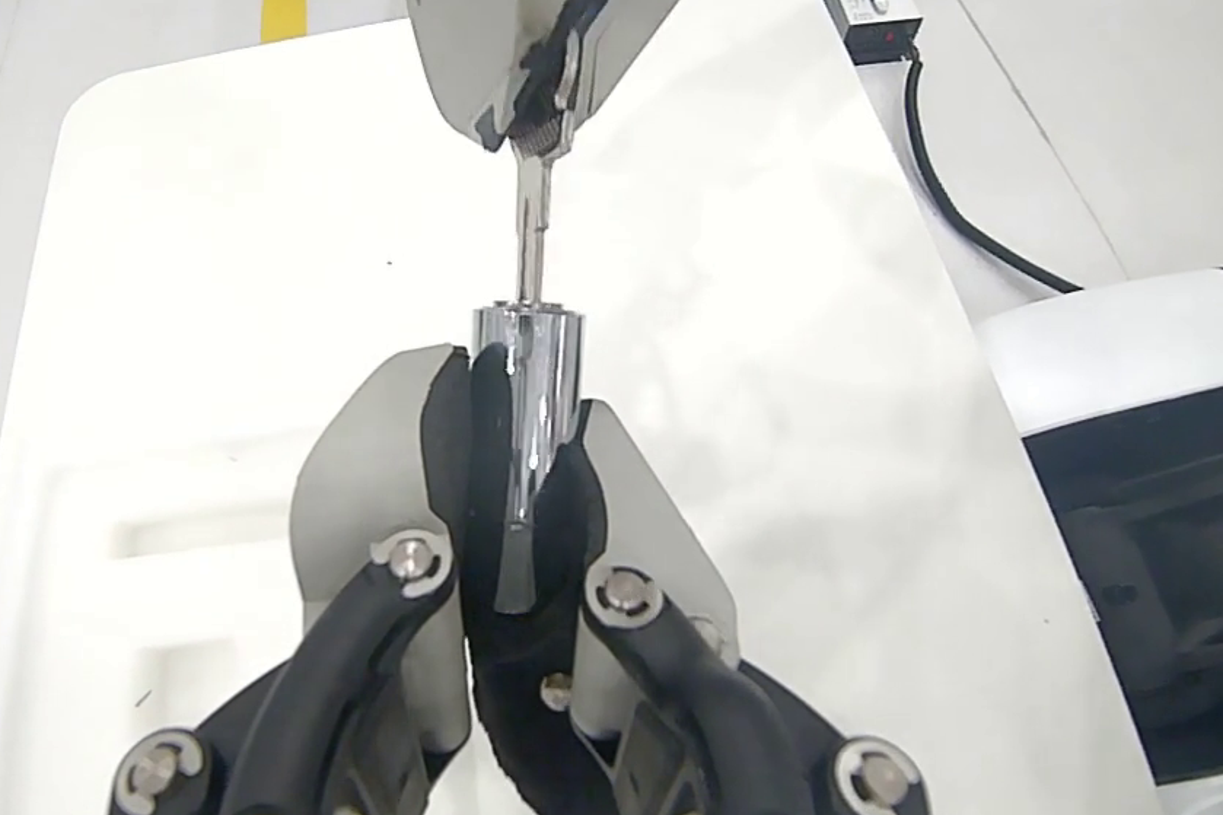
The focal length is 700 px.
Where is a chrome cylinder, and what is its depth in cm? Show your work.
Location: (538, 336)
Opposite edges: (527, 303), (527, 610)
Size in the image = 610 − 303 = 307 px
Actual size ≈ 4.6 cm
Distance from the camera = focal length × actual size / size in the image = 700 × 4.6 / 307 = 10.5 cm
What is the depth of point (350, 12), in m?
1.434
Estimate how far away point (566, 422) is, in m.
0.107
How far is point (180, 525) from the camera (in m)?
0.371
